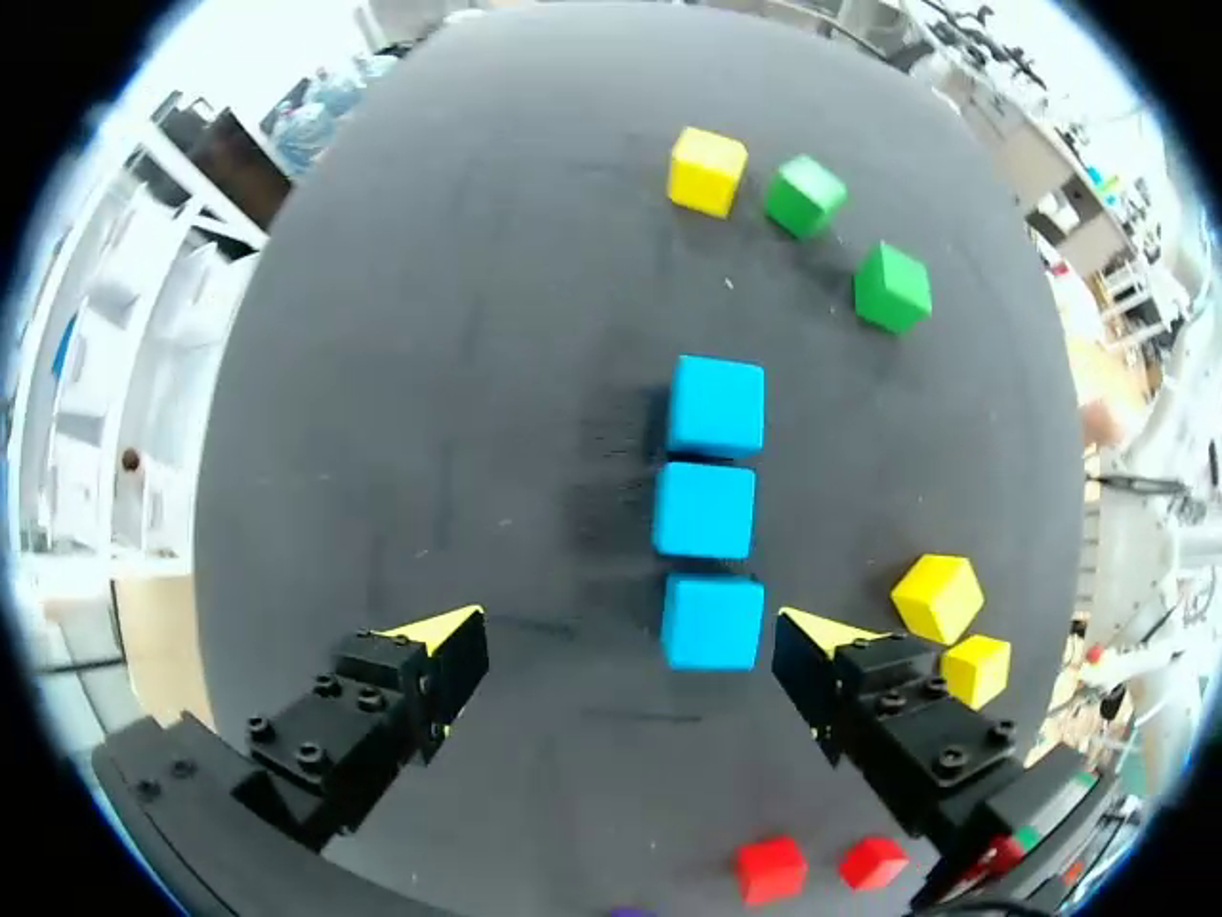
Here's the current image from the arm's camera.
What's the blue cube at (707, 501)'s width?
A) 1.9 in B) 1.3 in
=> B) 1.3 in
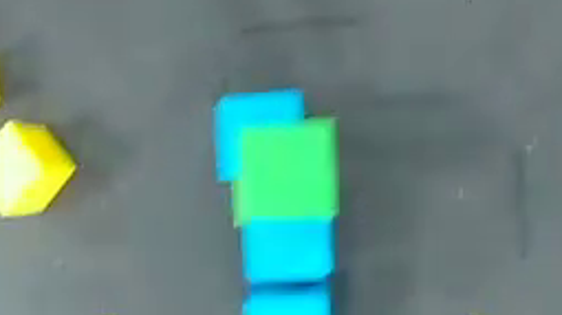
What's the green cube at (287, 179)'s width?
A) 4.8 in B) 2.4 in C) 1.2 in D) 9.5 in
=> C) 1.2 in
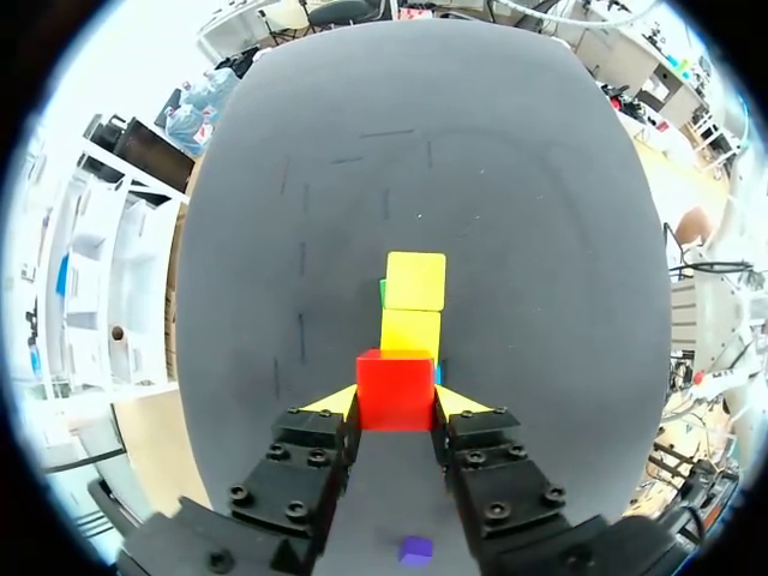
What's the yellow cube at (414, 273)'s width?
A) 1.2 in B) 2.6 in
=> A) 1.2 in
